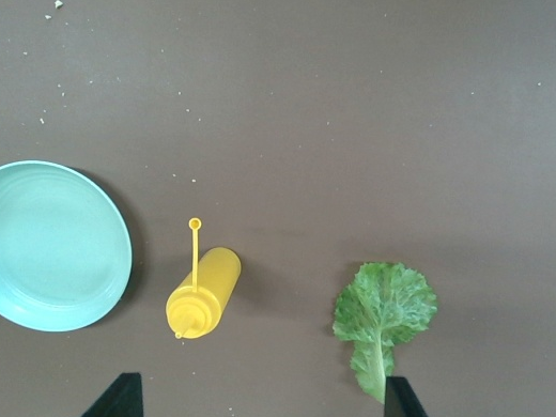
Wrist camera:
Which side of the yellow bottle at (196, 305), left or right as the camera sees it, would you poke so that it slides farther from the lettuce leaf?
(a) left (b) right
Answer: (b)
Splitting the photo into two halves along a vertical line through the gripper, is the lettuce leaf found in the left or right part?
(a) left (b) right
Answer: (b)
